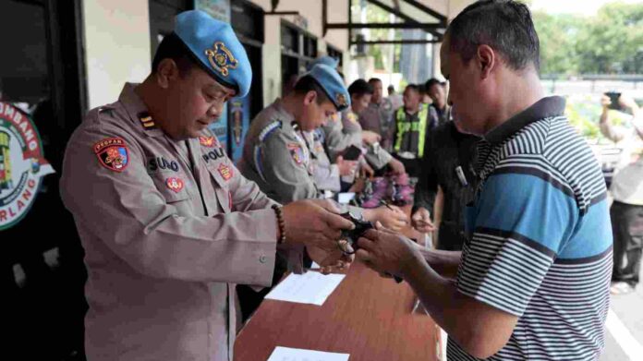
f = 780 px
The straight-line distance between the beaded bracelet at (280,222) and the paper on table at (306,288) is 0.7 metres.
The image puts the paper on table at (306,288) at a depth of 2.4 metres.
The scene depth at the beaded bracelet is 1.7 metres.
